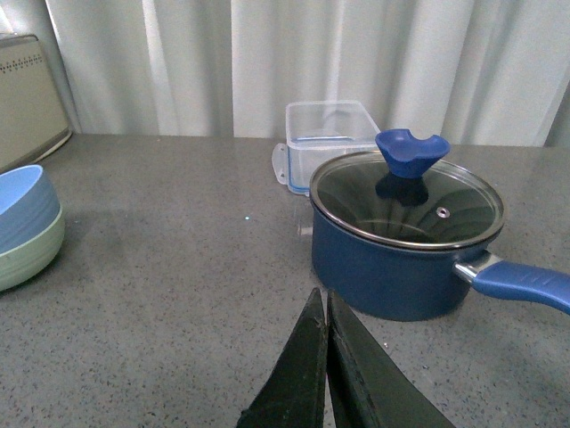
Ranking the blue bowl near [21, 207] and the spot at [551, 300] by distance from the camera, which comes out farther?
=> the blue bowl near [21, 207]
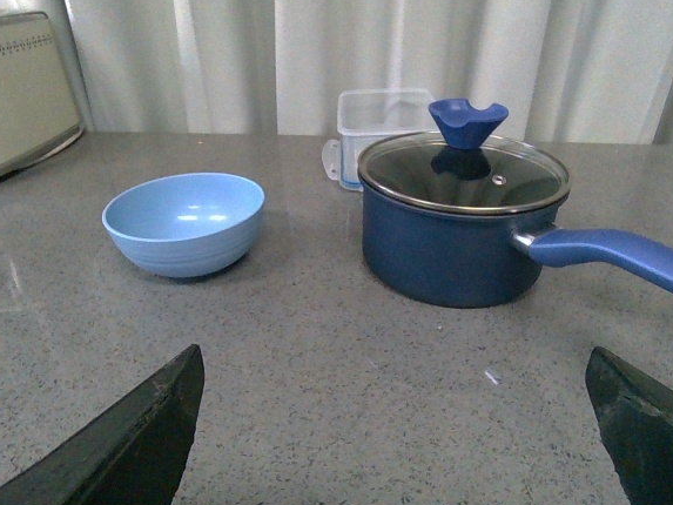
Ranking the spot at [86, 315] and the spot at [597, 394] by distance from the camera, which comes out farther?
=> the spot at [86, 315]
